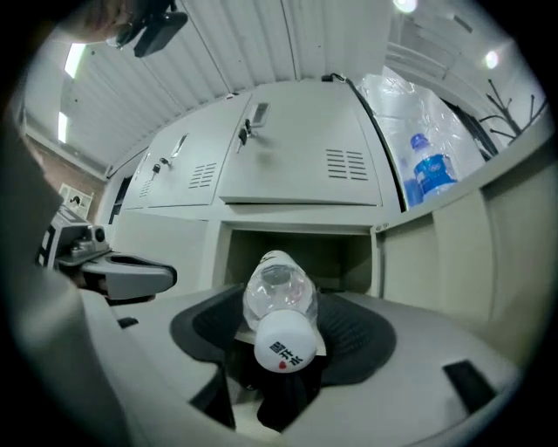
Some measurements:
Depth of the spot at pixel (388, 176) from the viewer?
17.6cm
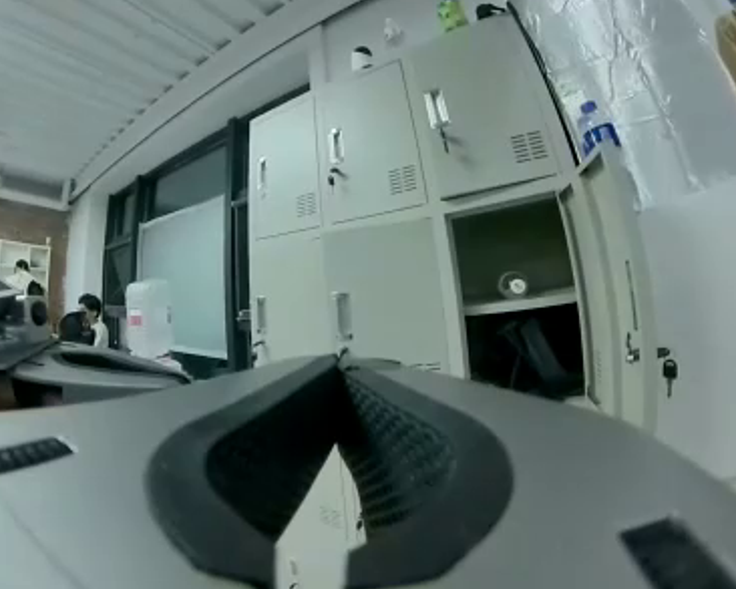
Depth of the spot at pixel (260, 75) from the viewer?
146.7cm
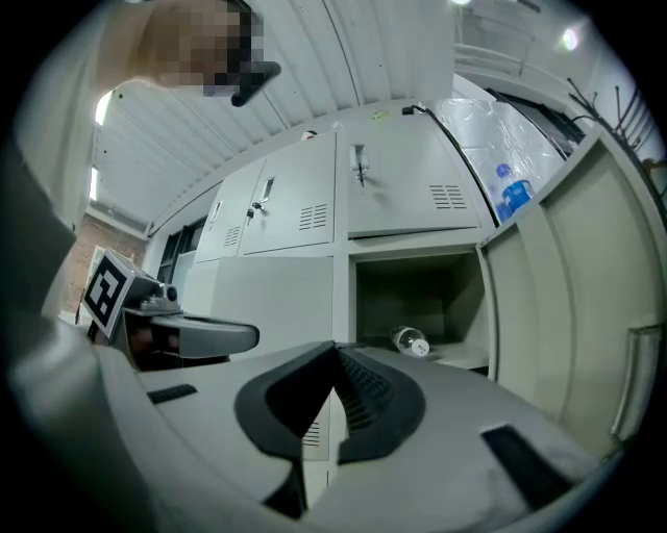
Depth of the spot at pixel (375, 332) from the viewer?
60.5cm
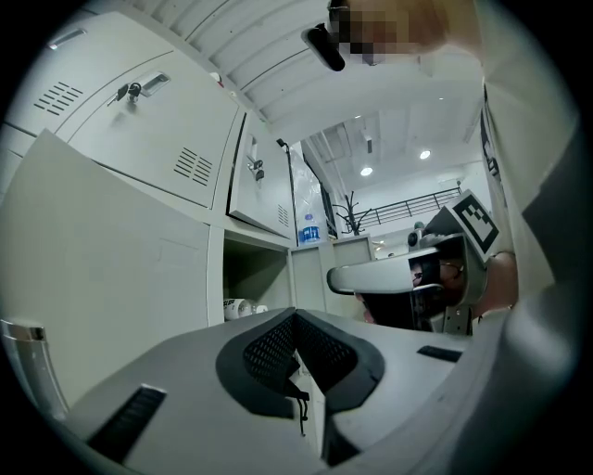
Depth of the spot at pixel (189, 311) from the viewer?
14.9cm
